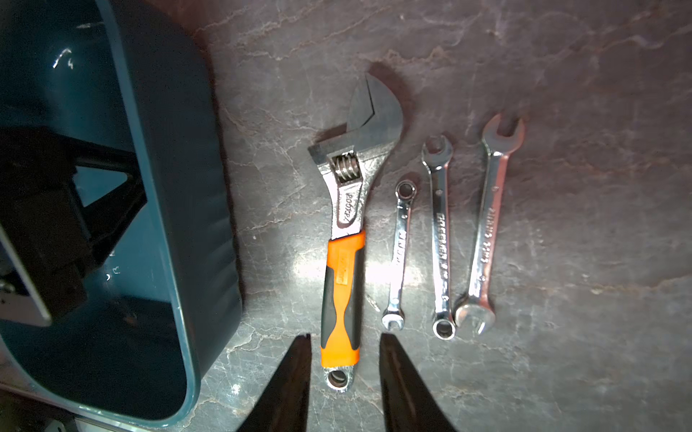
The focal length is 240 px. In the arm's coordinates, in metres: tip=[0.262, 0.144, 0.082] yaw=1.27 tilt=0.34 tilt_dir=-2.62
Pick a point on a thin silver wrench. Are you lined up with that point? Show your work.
Thin silver wrench: pixel (438, 155)
Going straight down, the gripper lands at: (371, 266)
Gap right in the image ≈ 0.036 m
Gap up in the image ≈ 0.070 m
Image right, in the arm's axes = (cos(yaw), sin(yaw)) = (cos(1.27), sin(1.27)) = (0.296, 0.955)
Image up, in the arm's axes = (-sin(yaw), cos(yaw)) = (-0.955, 0.296)
Move = gap right · image right + gap up · image up = 0.036 · (0.296, 0.955) + 0.070 · (-0.955, 0.296) = (-0.056, 0.055) m
New position = tip + move = (0.262, 0.144) + (-0.056, 0.055) = (0.206, 0.199) m
Length of the move = √((-0.056)² + 0.055²) = 0.078 m
Lined up (within 0.02 m)? 0.078 ≥ 0.02, so no
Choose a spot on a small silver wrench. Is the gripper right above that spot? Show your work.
Small silver wrench: pixel (474, 306)
Going straight down, the gripper lands at: (371, 266)
Gap right in the image ≈ 0.065 m
Gap up in the image ≈ -0.017 m
Image right, in the arm's axes = (cos(yaw), sin(yaw)) = (cos(1.27), sin(1.27)) = (0.296, 0.955)
Image up, in the arm's axes = (-sin(yaw), cos(yaw)) = (-0.955, 0.296)
Move = gap right · image right + gap up · image up = 0.065 · (0.296, 0.955) + (-0.017) · (-0.955, 0.296) = (0.035, 0.057) m
New position = tip + move = (0.262, 0.144) + (0.035, 0.057) = (0.297, 0.201) m
Length of the move = √(0.035² + 0.057²) = 0.067 m
Lined up (within 0.02 m)? 0.067 ≥ 0.02, so no
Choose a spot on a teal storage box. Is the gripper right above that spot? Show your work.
Teal storage box: pixel (104, 72)
Going straight down, the gripper lands at: (371, 266)
Gap right in the image ≈ -0.194 m
Gap up in the image ≈ 0.122 m
Image right, in the arm's axes = (cos(yaw), sin(yaw)) = (cos(1.27), sin(1.27)) = (0.296, 0.955)
Image up, in the arm's axes = (-sin(yaw), cos(yaw)) = (-0.955, 0.296)
Move = gap right · image right + gap up · image up = -0.194 · (0.296, 0.955) + 0.122 · (-0.955, 0.296) = (-0.174, -0.149) m
New position = tip + move = (0.262, 0.144) + (-0.174, -0.149) = (0.088, -0.005) m
Length of the move = √((-0.174)² + (-0.149)²) = 0.229 m
Lined up (within 0.02 m)? 0.229 ≥ 0.02, so no
